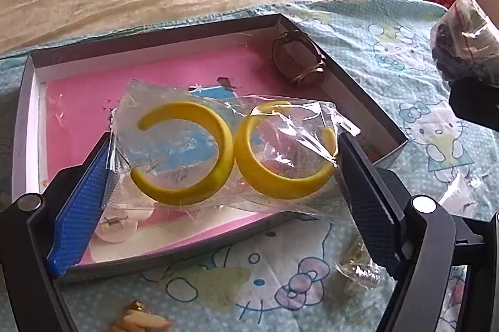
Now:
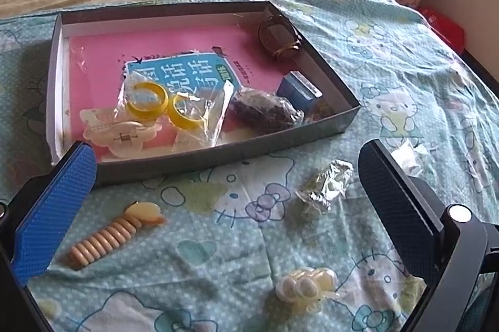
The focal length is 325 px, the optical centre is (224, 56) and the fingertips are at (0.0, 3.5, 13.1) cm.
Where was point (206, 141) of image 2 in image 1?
[218, 210]
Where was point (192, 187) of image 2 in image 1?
[205, 276]
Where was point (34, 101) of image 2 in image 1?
[5, 169]
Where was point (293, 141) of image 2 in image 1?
[328, 197]
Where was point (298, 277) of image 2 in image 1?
out of view
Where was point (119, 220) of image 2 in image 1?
[115, 329]
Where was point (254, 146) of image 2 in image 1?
[280, 215]
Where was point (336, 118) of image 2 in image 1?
[383, 161]
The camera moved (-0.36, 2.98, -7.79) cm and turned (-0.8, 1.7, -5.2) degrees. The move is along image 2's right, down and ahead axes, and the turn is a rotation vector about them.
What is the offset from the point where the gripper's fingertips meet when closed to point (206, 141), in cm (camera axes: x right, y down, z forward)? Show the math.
In image 1: (218, 210)
Lens distortion: too large to triangulate
Depth by eye ~ 27.5 cm
Right of the camera ~ -1.5 cm
Down from the camera ~ 7.4 cm
From the fingertips = (right, down, depth) - fingertips = (-1.5, 7.4, 27.5) - (0.0, 3.5, 13.1) = (-1.5, 3.9, 14.4) cm
Between the fingers? no
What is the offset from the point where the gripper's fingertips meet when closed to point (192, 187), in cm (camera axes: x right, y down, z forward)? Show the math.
In image 1: (205, 276)
Lens distortion: too large to triangulate
Depth by eye ~ 25.7 cm
Right of the camera ~ -2.7 cm
Down from the camera ~ 11.0 cm
From the fingertips = (right, down, depth) - fingertips = (-2.7, 11.0, 25.7) - (0.0, 3.5, 13.1) = (-2.7, 7.5, 12.6) cm
Between the fingers? no
